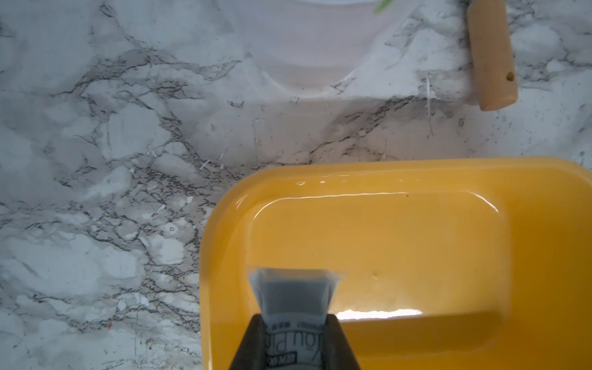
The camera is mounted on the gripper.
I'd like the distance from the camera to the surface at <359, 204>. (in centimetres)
19.4 cm.
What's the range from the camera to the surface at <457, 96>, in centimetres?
20.3 cm.
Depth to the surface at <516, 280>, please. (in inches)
7.6 in.
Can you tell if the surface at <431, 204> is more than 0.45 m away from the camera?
No.
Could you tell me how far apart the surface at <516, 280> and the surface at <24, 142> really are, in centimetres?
43.2 cm.
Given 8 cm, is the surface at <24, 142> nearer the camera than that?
No.
